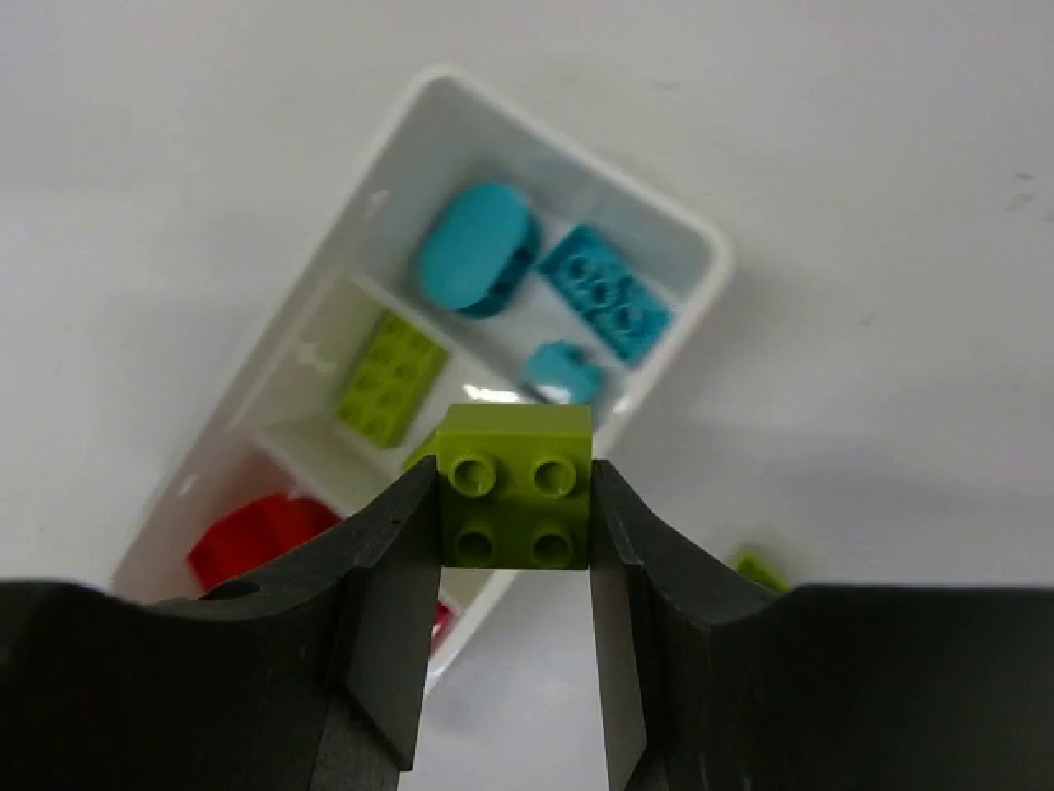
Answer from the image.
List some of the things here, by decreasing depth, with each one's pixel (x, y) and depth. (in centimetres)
1. white divided tray: [274, 429]; 29.6 cm
2. blue toy block: [483, 244]; 29.5 cm
3. blue toy block: [590, 276]; 29.5 cm
4. blue toy block: [560, 371]; 28.5 cm
5. red toy block: [261, 531]; 26.3 cm

